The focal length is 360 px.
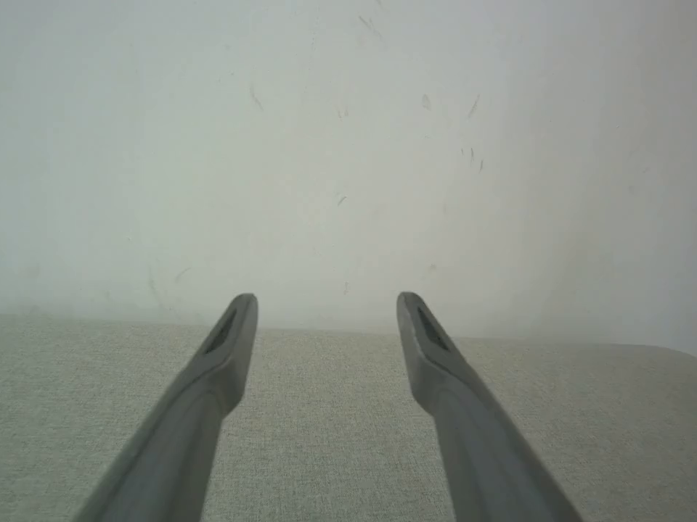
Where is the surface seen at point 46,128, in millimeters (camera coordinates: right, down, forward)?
(-341, -149, 381)

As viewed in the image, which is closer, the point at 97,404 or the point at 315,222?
the point at 97,404

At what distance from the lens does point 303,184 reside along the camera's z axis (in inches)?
17.89

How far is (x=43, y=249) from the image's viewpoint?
44.5 centimetres

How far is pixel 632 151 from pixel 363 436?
556 mm

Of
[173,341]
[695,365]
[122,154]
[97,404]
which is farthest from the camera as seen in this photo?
[695,365]

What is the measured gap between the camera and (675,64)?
470mm

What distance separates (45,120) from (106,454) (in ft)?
1.227

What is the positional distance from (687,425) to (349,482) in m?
0.329

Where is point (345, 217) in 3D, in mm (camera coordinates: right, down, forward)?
(-5, -59, 482)

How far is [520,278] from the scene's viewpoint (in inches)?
22.63

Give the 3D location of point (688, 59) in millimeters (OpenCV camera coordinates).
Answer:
(470, -280, 471)

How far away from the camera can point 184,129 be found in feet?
1.325

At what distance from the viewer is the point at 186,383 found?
0.073 meters

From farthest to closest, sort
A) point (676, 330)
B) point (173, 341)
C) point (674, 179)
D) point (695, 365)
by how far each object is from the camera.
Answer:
point (676, 330) → point (674, 179) → point (695, 365) → point (173, 341)

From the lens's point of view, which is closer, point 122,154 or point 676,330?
point 122,154

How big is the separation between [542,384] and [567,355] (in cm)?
9.1

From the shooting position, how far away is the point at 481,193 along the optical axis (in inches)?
19.73

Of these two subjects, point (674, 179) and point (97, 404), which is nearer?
point (97, 404)

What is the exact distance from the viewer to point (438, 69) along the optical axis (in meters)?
0.422

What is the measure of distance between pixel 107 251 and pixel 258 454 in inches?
14.66

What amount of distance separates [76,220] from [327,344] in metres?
0.352

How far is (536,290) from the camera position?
58.9 cm
